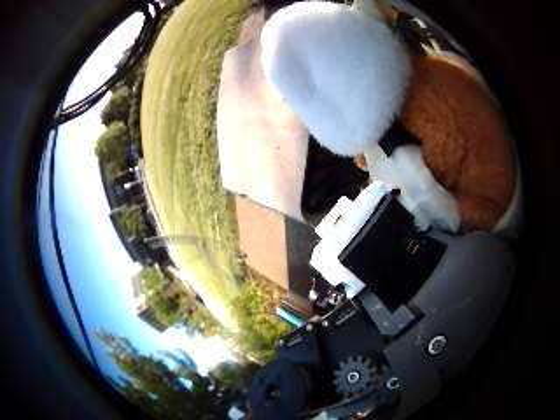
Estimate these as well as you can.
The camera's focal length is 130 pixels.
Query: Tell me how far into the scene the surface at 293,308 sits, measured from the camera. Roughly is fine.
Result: roughly 31 cm
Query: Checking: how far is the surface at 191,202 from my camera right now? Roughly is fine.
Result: roughly 238 cm
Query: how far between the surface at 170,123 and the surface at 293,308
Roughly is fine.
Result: roughly 335 cm
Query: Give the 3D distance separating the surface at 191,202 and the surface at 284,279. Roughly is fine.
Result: roughly 224 cm
